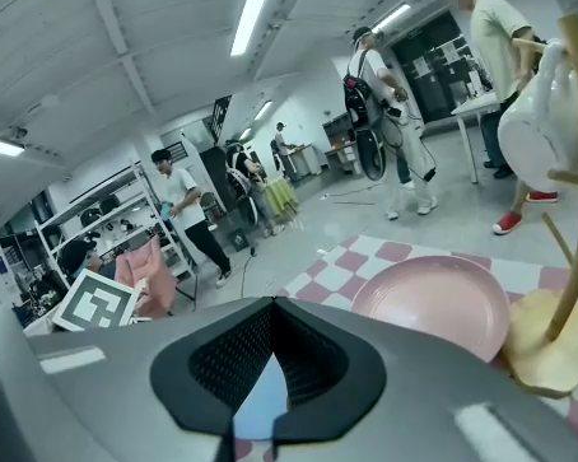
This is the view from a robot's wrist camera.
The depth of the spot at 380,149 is 1417 millimeters.
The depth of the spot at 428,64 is 3032 millimeters.
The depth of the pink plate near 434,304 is 284 millimeters.
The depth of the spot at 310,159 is 4484 millimeters.
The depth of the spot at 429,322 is 265 millimeters.
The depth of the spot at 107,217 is 2075 millimeters.
